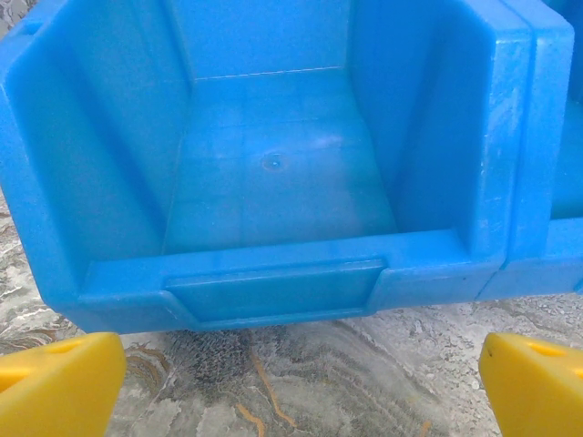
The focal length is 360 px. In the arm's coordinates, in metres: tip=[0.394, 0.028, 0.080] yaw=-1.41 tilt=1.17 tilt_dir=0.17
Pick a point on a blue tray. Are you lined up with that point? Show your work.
Blue tray: pixel (219, 164)
Where the gripper would land if it went straight down: (306, 412)
Error right in the picture ≈ -0.054 m
Error up in the picture ≈ 0.144 m
Picture right, in the arm's axes = (cos(yaw), sin(yaw)) = (cos(-1.41), sin(-1.41)) = (0.160, -0.987)
Picture up, in the arm's axes = (-sin(yaw), cos(yaw)) = (0.987, 0.160)
Move = error right × picture right + error up × picture up = -0.054 × (0.160, -0.987) + 0.144 × (0.987, 0.160) = (0.133, 0.076) m
New position = tip + move = (0.394, 0.028) + (0.133, 0.076) = (0.527, 0.104) m
Distance to move = √(0.133² + 0.076²) = 0.153 m
Lined up (within 0.02 m)? 0.153 ≥ 0.02, so no
